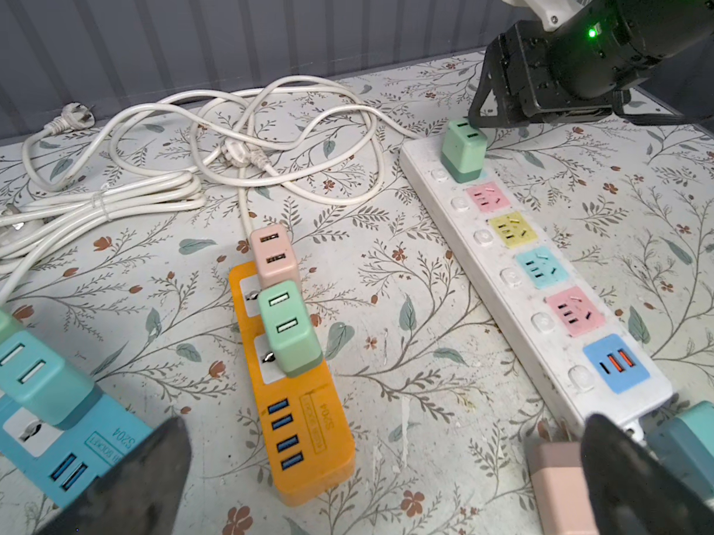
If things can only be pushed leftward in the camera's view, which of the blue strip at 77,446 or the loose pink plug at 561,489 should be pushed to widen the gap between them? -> the blue strip
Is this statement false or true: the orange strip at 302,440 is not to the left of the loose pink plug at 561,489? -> false
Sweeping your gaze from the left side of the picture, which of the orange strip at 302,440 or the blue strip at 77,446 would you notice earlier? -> the blue strip
